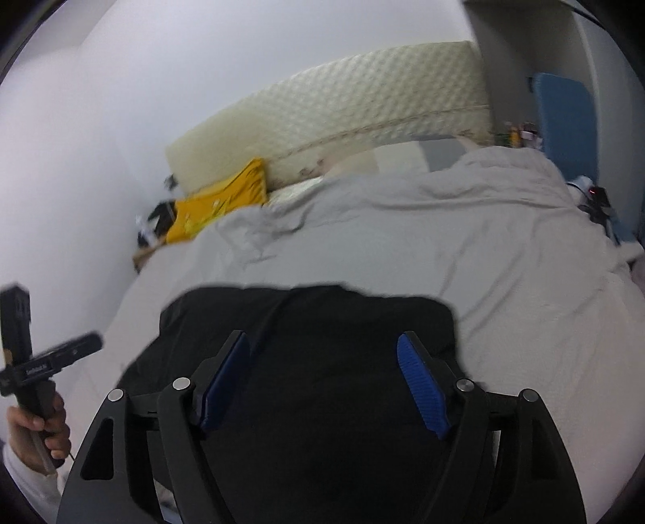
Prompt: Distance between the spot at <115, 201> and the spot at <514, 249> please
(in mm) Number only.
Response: 1958

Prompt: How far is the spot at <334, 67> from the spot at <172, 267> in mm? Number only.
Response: 1057

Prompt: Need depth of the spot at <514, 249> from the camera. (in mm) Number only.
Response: 381

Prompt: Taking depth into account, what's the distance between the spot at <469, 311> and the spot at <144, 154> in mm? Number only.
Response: 1857

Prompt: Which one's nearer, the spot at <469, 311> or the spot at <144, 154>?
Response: spot at <469, 311>

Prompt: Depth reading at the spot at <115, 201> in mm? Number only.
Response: 1177

